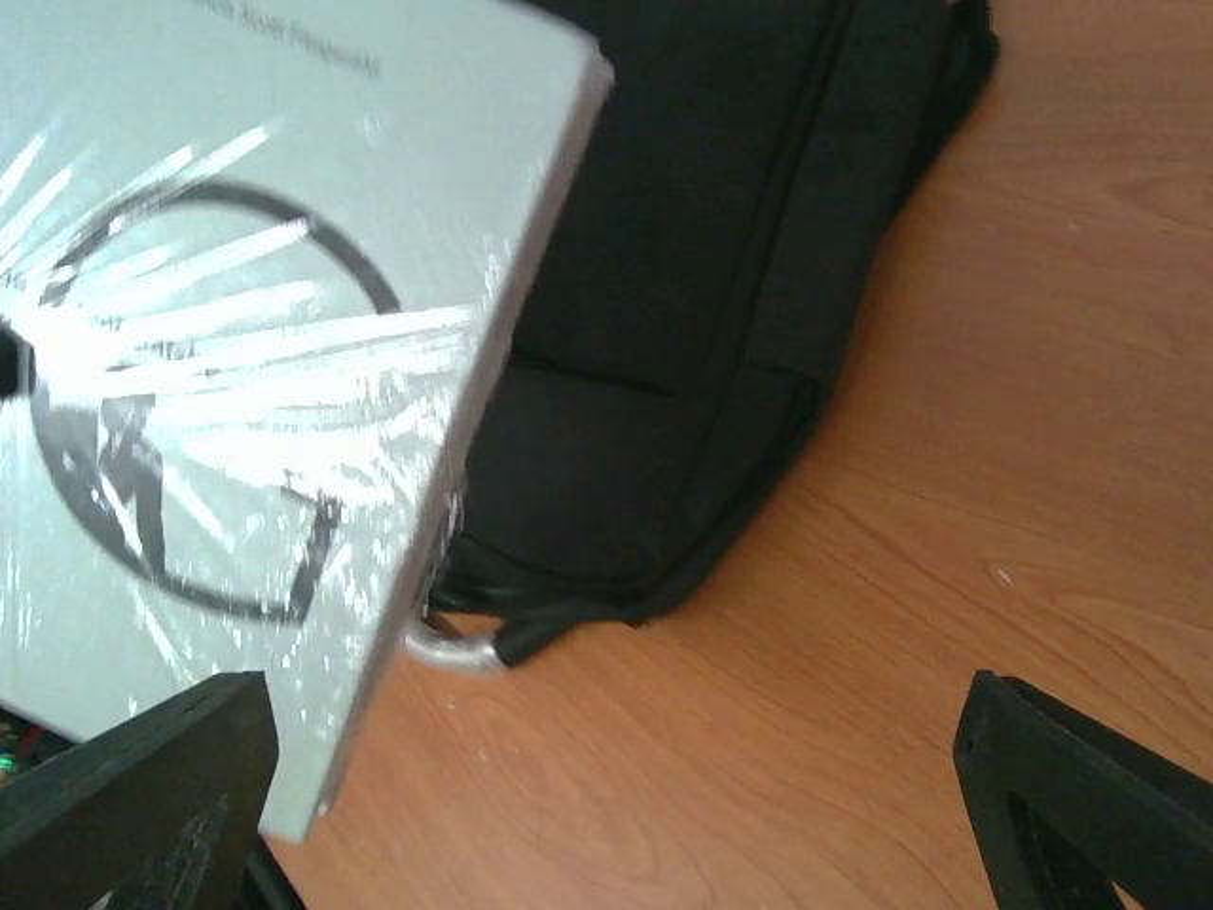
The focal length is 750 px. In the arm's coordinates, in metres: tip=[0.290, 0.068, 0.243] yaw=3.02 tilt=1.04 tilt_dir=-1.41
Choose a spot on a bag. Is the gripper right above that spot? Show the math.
Bag: pixel (721, 287)
Spot straight below the gripper: (884, 828)
Offset right in the image ≈ -0.031 m
Offset up in the image ≈ 0.234 m
Image right, in the arm's axes = (cos(yaw), sin(yaw)) = (cos(3.02), sin(3.02)) = (-0.993, 0.121)
Image up, in the arm's axes = (-sin(yaw), cos(yaw)) = (-0.121, -0.993)
Move = offset right × image right + offset up × image up = -0.031 × (-0.993, 0.121) + 0.234 × (-0.121, -0.993) = (0.002, -0.236) m
Goal = tip + move = (0.290, 0.068) + (0.002, -0.236) = (0.292, -0.168) m
Length of the move = √(0.002² + (-0.236)²) = 0.236 m
Lined up (within 0.02 m)? 0.236 ≥ 0.02, so no
